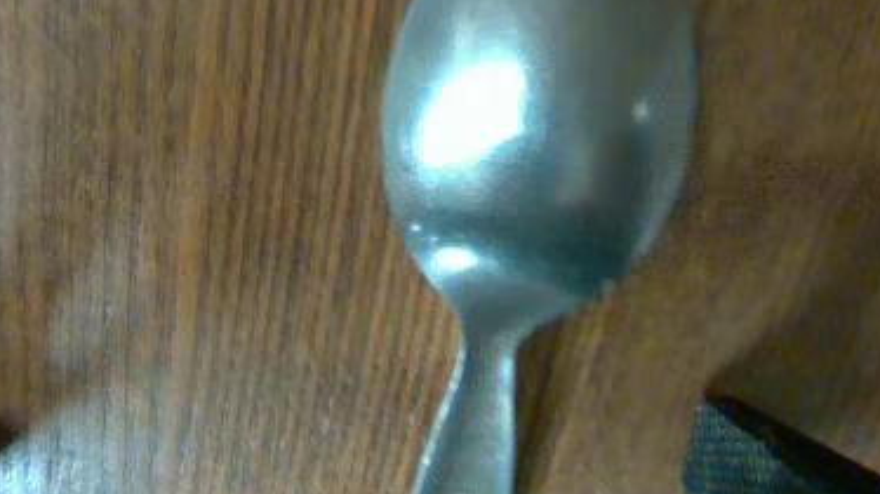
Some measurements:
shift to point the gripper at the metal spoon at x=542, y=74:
right: 1 inch / up: 2 inches
